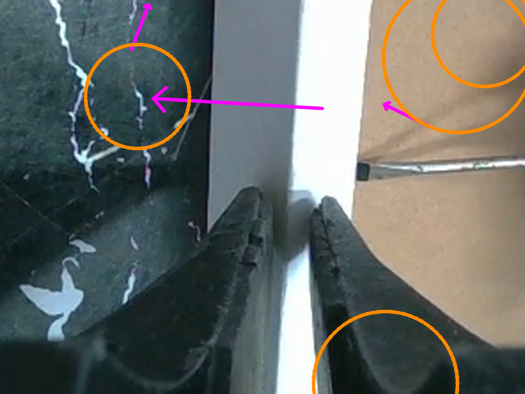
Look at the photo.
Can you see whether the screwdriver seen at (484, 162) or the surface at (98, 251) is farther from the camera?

The screwdriver seen at (484, 162).

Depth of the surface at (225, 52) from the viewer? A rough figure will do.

Approximately 0.15 meters.

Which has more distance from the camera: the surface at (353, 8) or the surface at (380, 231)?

The surface at (380, 231).

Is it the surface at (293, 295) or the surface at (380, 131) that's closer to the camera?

The surface at (293, 295).

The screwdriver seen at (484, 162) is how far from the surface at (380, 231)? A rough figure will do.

Approximately 0.04 meters.

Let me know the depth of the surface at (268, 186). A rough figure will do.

Approximately 0.15 meters.

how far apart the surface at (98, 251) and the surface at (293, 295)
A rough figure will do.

Approximately 0.04 meters.

